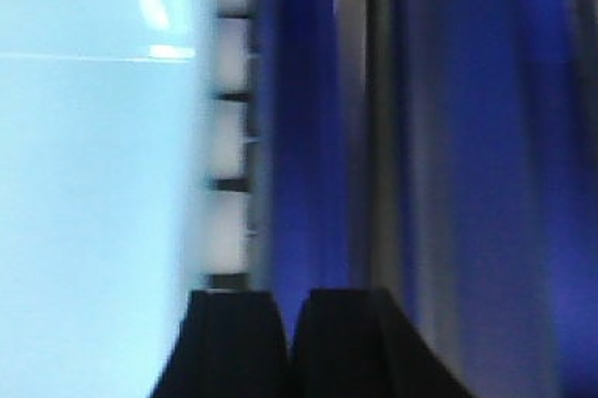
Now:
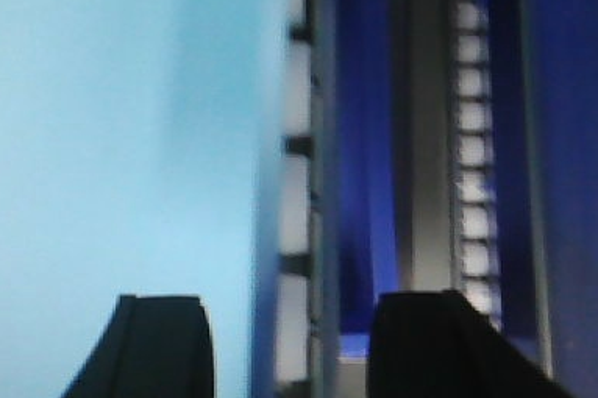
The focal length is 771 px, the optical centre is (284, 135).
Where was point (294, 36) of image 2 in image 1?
[221, 186]
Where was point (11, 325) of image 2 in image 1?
out of view
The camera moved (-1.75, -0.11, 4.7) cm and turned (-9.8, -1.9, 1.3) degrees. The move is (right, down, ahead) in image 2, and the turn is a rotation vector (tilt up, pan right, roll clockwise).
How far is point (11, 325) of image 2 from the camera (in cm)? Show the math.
Match in image 1: out of view, so can't triangulate
Estimated depth ≈ 20.9 cm
